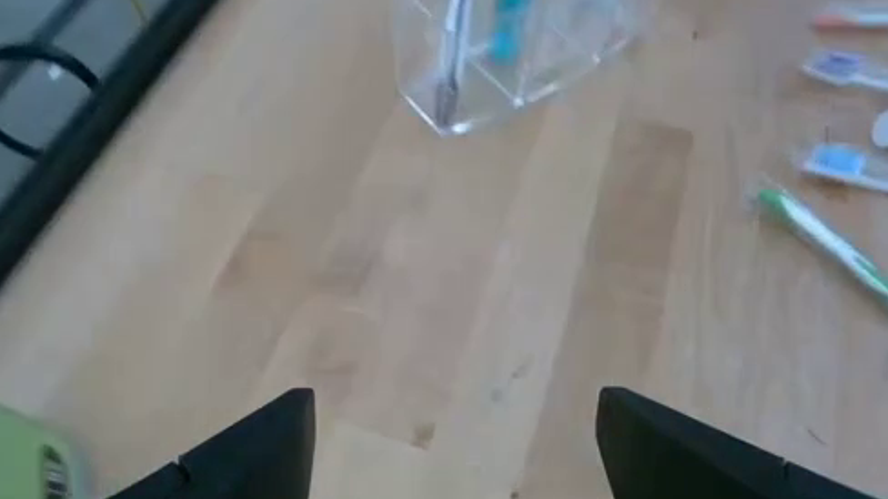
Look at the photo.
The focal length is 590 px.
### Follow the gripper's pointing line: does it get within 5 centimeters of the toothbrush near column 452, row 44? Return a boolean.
false

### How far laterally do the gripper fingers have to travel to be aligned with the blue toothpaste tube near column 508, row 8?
0.058 meters right

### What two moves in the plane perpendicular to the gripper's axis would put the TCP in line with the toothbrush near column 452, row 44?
0.020 meters right, 0.081 meters up

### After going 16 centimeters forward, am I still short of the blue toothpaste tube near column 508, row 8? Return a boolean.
true

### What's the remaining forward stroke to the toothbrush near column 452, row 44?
about 0.275 meters

